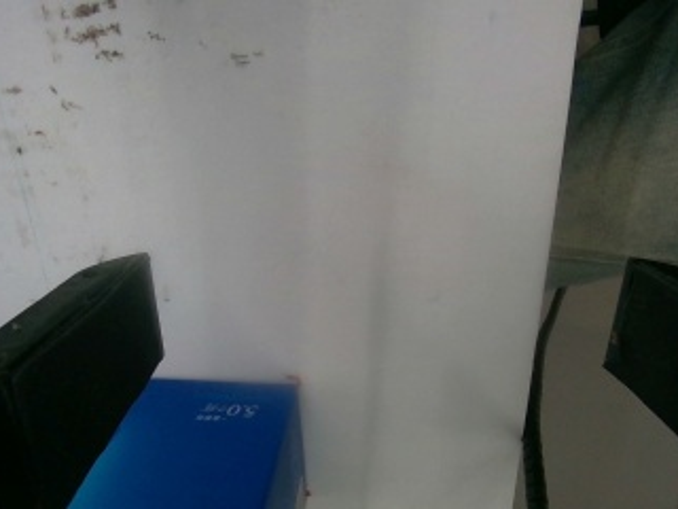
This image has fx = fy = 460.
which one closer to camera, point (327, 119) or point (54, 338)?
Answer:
Point (54, 338)
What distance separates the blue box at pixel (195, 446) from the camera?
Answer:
24.1 cm
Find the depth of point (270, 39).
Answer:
22.6 cm
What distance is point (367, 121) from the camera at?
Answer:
23.5 cm
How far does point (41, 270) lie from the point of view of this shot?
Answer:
28.1 cm
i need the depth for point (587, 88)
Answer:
38.4 cm
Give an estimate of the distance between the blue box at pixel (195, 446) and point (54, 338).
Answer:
20.5 cm
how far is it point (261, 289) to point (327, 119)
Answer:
10.5 cm
